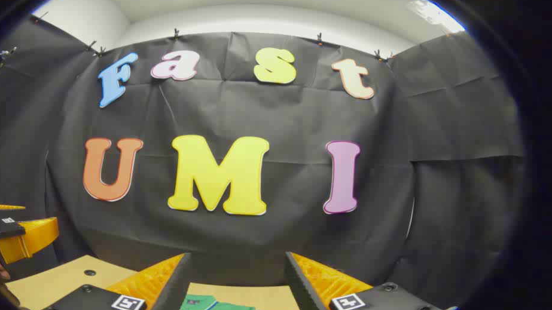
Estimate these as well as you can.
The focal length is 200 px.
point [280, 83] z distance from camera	823mm.
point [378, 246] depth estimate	709mm.
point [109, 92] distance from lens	629mm.
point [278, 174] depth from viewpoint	700mm.
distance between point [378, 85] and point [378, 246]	928mm.
